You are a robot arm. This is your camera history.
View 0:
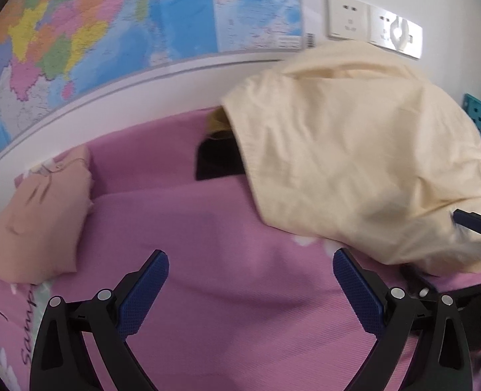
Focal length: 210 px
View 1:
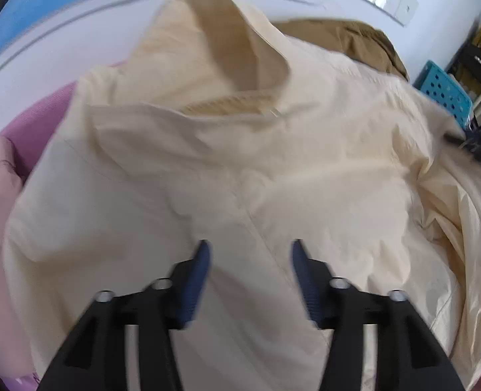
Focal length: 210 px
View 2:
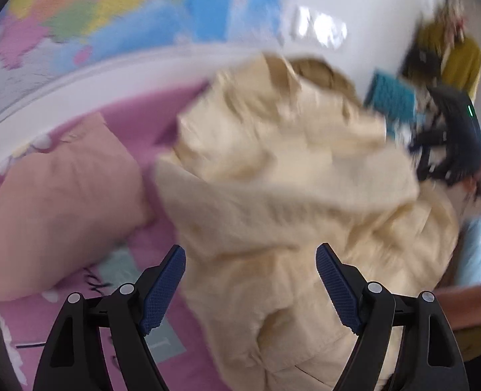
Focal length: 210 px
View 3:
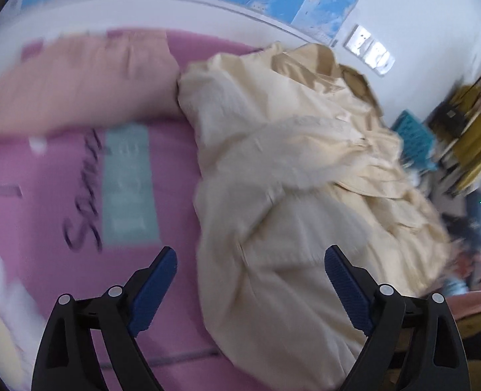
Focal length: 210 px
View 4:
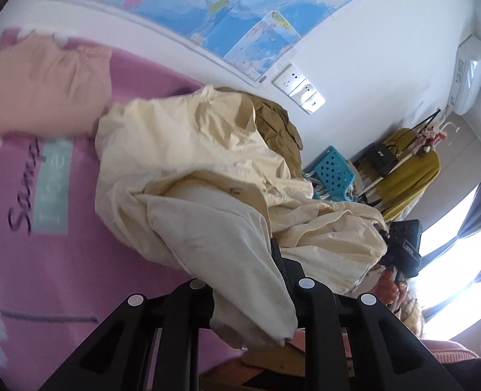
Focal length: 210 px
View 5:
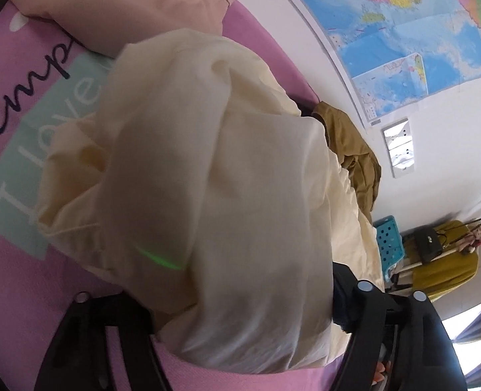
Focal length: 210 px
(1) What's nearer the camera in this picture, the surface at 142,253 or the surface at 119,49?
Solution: The surface at 142,253
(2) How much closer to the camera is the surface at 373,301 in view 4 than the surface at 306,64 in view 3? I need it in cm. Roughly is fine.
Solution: 29 cm
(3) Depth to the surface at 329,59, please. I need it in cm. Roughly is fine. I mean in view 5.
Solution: Approximately 31 cm
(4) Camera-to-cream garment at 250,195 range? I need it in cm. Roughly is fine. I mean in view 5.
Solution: Approximately 7 cm
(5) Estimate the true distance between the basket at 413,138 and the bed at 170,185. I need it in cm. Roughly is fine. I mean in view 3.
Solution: Approximately 102 cm
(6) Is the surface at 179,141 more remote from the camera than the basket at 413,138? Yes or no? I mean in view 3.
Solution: No
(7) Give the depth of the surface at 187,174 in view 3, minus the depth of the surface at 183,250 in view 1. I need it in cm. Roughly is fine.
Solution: 3 cm
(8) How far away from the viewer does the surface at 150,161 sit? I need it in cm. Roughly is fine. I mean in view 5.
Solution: Approximately 6 cm
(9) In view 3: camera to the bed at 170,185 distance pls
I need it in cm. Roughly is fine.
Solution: Approximately 19 cm
